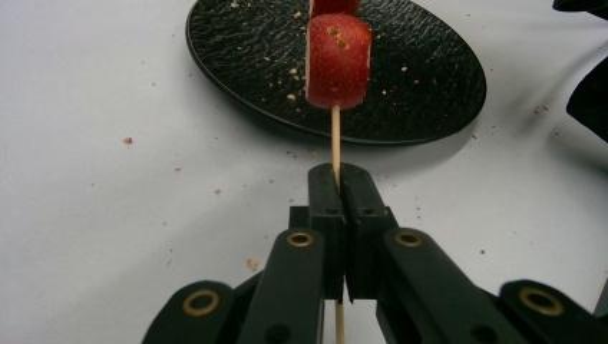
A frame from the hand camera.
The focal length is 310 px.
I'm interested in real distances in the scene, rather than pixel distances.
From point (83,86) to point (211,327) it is 7 inches.
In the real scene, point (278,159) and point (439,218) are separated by 4 inches, point to point.
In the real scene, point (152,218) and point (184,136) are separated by 2 inches, point to point.
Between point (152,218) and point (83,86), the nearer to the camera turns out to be point (152,218).
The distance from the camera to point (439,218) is 6 inches.
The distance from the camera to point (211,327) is 2 inches.
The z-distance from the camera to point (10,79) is 7 inches.
